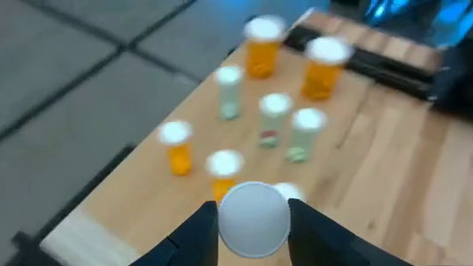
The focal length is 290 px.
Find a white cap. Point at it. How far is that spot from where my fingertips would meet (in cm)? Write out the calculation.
Where the fingertips would meet: at (250, 214), depth ≈ 11.0 cm
White cap: at (253, 209), depth ≈ 10.1 cm
Forward = object depth - fingertip depth = 10.1 - 11.0 = -0.9 cm
Right of the fingertips ≈ 0.0 cm
Down from the fingertips ≈ -0.3 cm
Distance = √(forward² + right² + down²) = √((-0.9)² + 0.0² + (-0.3)²) = 0.9 cm
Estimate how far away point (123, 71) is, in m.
1.859
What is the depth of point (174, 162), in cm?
30.0
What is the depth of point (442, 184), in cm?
47.8
